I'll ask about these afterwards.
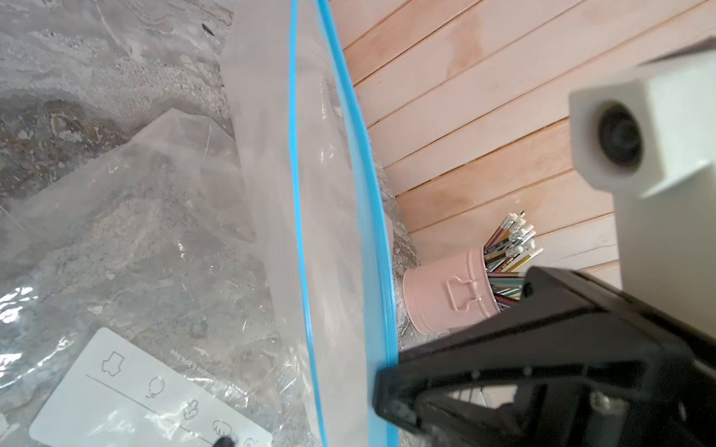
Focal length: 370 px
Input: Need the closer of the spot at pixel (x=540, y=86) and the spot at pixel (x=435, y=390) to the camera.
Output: The spot at pixel (x=435, y=390).
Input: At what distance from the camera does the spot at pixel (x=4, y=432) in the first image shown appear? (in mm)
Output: 141 millimeters.
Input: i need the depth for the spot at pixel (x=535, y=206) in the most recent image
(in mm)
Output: 560 millimeters.
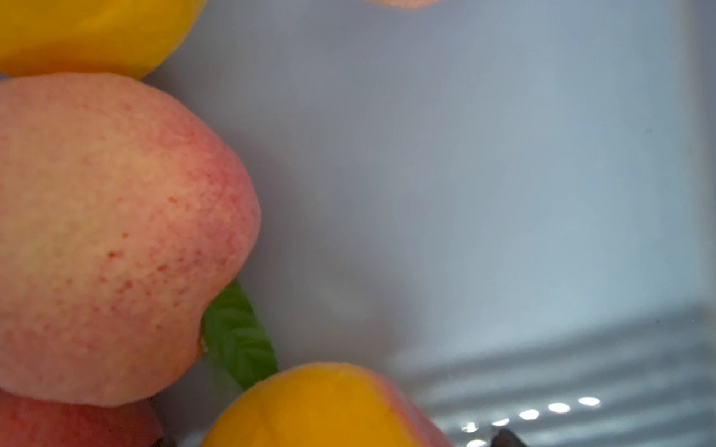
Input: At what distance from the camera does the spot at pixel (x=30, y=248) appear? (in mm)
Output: 62 millimeters.
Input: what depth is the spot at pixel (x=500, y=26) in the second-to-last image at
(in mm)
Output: 512 millimeters.
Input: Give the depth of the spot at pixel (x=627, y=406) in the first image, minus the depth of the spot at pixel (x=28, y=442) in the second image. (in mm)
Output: 35 millimeters.
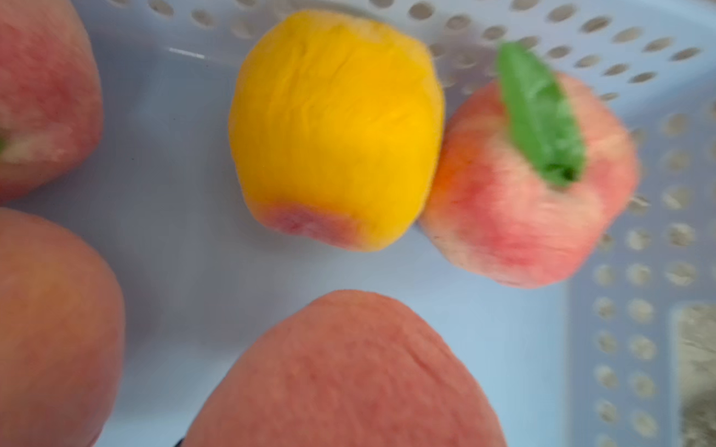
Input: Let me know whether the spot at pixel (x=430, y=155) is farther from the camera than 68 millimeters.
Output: Yes.
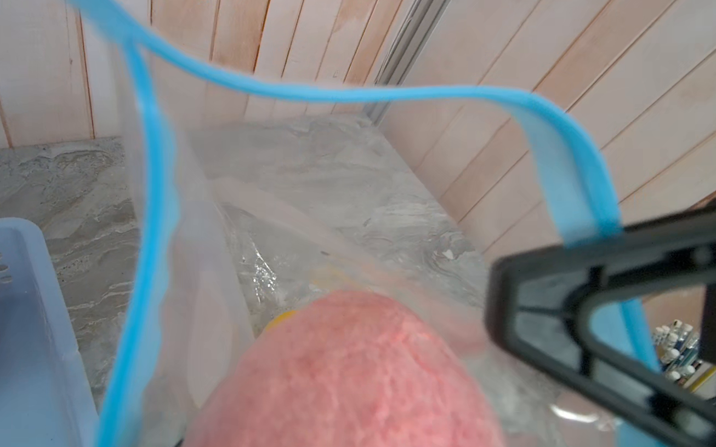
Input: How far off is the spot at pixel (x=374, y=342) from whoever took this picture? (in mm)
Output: 70 millimeters.
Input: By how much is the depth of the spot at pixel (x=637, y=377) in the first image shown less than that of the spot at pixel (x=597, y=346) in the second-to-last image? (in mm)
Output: 75 millimeters.
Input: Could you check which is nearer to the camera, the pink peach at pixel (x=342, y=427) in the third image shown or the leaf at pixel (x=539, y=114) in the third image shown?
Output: The pink peach.
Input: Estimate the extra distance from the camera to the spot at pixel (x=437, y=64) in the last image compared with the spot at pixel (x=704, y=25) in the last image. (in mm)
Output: 191 millimeters.
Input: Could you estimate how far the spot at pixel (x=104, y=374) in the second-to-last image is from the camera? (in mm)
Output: 91 millimeters.
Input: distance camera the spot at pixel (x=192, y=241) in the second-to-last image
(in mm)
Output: 142 millimeters.
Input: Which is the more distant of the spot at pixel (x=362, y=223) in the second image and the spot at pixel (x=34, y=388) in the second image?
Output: The spot at pixel (x=362, y=223) in the second image.
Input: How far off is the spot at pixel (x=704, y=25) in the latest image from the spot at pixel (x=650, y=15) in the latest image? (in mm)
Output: 51 millimeters.
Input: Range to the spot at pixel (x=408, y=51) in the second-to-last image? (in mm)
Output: 112 millimeters.
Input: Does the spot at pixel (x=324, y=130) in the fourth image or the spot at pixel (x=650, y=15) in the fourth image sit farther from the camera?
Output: The spot at pixel (x=324, y=130) in the fourth image.
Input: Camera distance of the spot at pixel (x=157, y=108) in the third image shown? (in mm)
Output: 145 millimeters.
